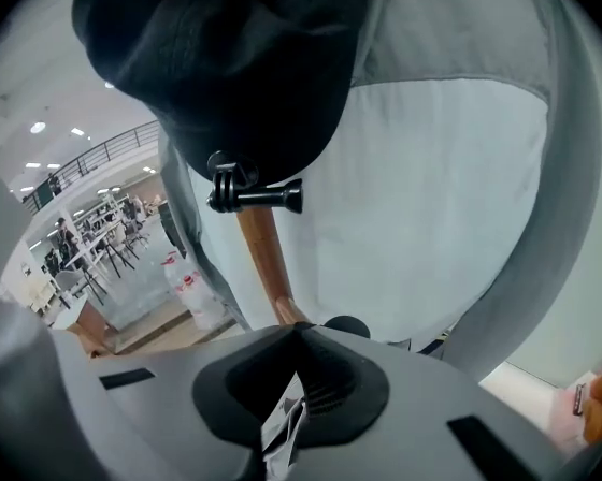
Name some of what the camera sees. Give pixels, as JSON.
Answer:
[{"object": "thin pale strip", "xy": [281, 425]}]

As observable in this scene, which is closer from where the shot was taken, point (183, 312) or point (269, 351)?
point (269, 351)

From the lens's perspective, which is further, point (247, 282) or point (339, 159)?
point (247, 282)

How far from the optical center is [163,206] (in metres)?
1.52

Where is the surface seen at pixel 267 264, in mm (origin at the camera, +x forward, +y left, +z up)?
(137, 29, -21)

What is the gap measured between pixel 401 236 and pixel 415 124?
0.07m

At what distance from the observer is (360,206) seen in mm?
108

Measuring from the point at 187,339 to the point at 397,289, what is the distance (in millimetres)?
1743

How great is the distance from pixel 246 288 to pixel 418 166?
0.27 metres

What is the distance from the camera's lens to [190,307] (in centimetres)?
115.7

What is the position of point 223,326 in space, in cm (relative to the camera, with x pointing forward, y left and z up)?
(130.7, 72.4, -80.4)

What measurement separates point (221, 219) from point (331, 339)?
7.97 inches

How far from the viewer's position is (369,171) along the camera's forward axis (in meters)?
0.10

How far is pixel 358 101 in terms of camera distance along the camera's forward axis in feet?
0.26

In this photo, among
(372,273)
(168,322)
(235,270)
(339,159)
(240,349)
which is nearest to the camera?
(240,349)

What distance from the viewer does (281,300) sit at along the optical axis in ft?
0.49

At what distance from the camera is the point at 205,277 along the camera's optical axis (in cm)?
29.7

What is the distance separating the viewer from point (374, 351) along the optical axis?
68 millimetres
